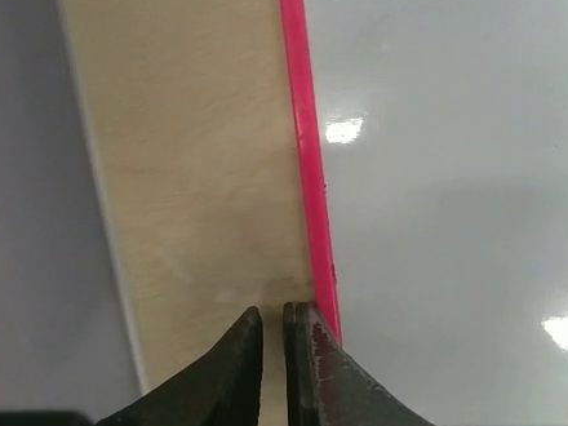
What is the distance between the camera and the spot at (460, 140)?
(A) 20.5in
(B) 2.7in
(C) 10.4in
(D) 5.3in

D

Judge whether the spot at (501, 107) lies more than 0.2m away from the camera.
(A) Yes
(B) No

B

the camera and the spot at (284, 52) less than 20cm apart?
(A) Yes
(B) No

A

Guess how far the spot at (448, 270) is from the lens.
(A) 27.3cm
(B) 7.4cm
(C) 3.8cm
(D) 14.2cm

D

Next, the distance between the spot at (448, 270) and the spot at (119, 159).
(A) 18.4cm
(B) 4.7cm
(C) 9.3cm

C

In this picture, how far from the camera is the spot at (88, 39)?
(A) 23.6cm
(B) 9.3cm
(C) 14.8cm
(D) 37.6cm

C

